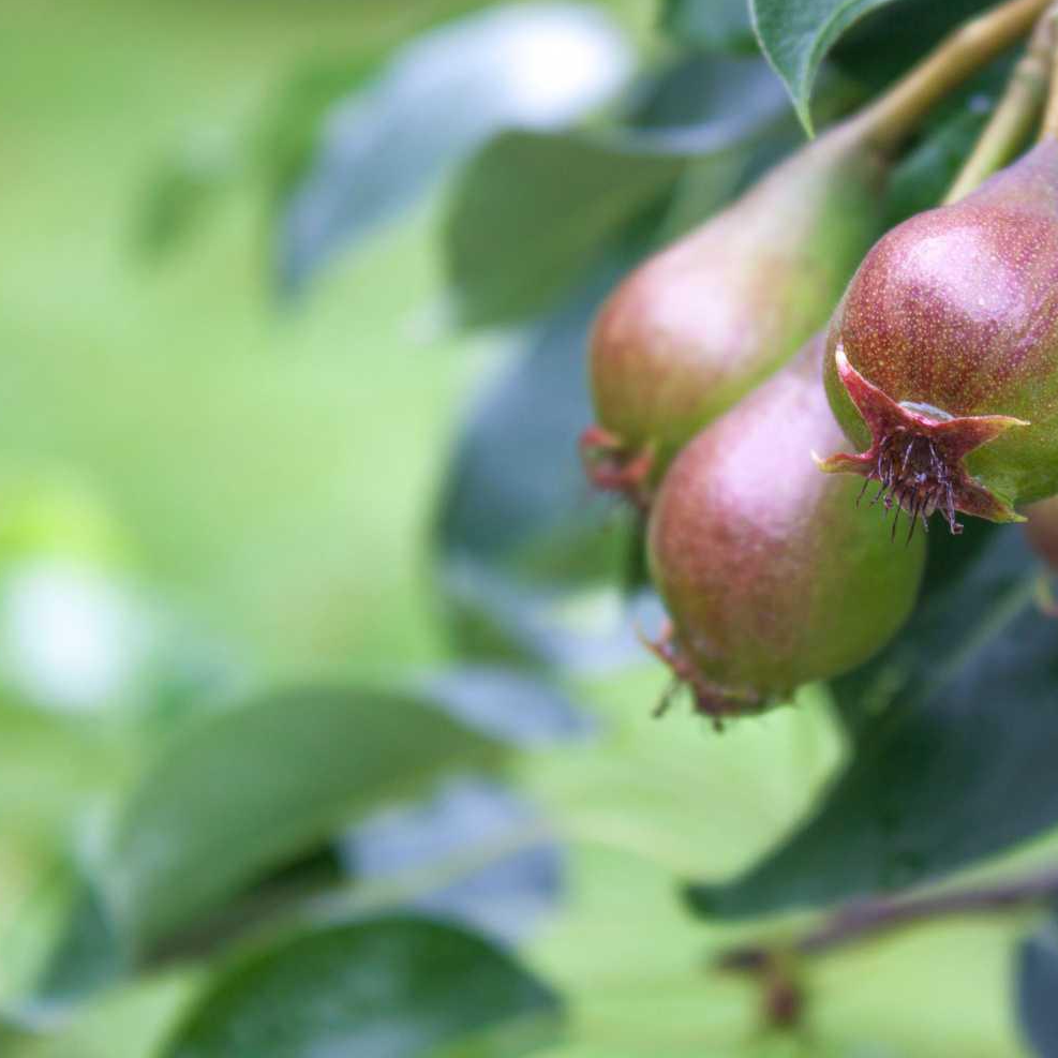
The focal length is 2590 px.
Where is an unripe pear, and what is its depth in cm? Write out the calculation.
Location: (772, 552)
Edge pixels: (768, 706), (810, 340)
Apparent size = √((810 - 768)² + (706 - 340)²) = 368 px
Actual size ≈ 3.4 cm
Distance = focal length · actual size / apparent size = 2590 · 3.4 / 368 = 23.9 cm
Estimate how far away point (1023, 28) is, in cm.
25.5
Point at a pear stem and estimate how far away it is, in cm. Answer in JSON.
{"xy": [951, 68], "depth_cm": 25.8}
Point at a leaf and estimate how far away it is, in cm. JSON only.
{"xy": [955, 744], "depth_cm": 30.5}
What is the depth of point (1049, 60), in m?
0.247
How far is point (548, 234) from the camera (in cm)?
39.1
